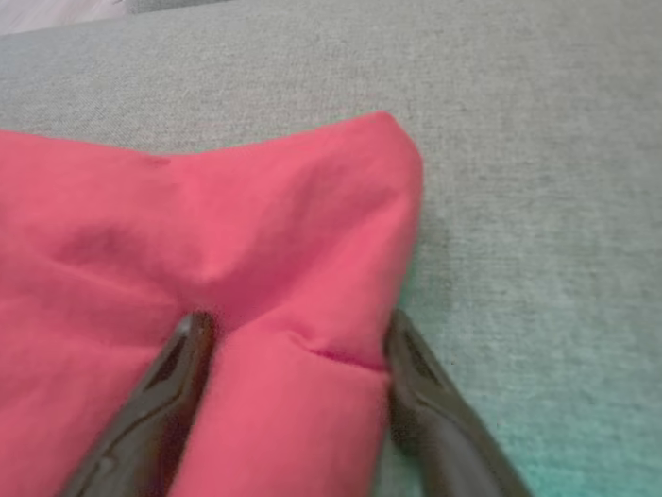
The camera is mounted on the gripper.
Pixel (261, 29): less than 80 millimeters from camera?
Answer:
No
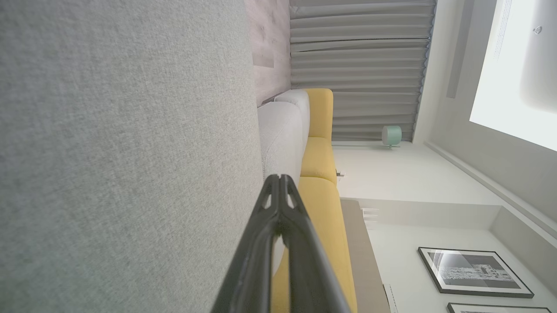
The grey curtain @ (356, 65): less than 2500 millimeters from camera?
Answer:
No
